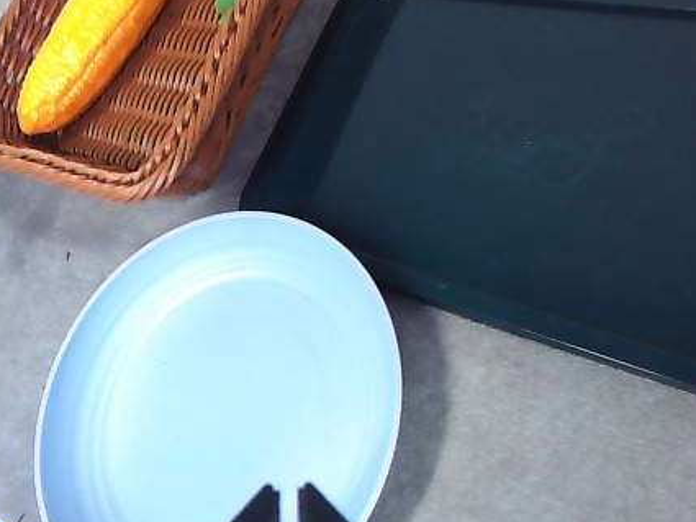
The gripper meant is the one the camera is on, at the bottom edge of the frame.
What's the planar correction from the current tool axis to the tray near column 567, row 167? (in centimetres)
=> right by 11.8 centimeters, up by 2.2 centimeters
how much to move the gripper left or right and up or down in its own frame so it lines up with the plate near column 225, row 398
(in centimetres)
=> left by 3.0 centimeters, down by 9.3 centimeters
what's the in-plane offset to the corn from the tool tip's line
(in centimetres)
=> left by 11.1 centimeters, up by 7.8 centimeters
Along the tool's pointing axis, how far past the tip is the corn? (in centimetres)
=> 36.4 centimeters
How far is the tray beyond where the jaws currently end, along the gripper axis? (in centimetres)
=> 21.1 centimeters
